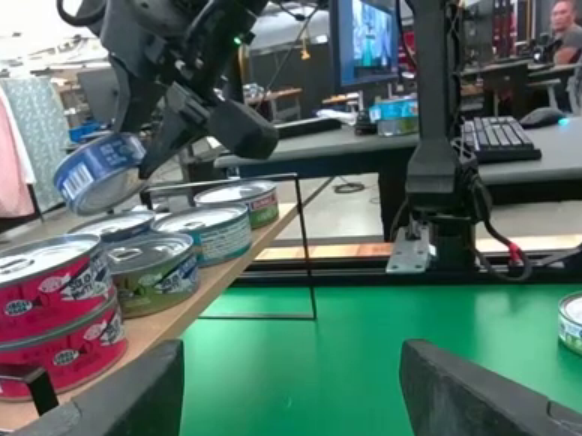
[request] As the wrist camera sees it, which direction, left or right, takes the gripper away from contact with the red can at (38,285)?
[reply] right
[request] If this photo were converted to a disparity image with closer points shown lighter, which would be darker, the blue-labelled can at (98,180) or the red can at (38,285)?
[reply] the blue-labelled can
